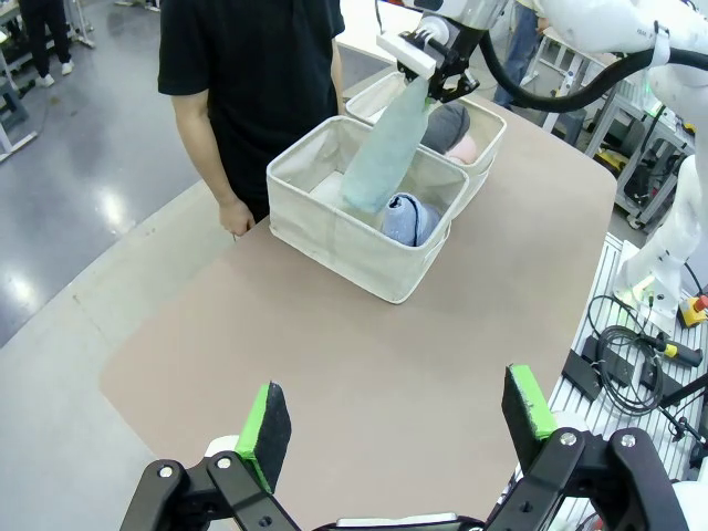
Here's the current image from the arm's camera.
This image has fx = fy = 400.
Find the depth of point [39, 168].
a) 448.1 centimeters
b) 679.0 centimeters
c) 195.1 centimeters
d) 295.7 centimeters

c)

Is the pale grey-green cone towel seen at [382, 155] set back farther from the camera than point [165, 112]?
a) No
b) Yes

a)

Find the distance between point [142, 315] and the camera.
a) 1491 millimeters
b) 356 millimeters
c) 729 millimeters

a)

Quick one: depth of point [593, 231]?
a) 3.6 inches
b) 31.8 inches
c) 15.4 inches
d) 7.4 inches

b)

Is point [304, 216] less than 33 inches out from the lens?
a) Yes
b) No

a)

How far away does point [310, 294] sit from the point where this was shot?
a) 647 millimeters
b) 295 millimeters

a)

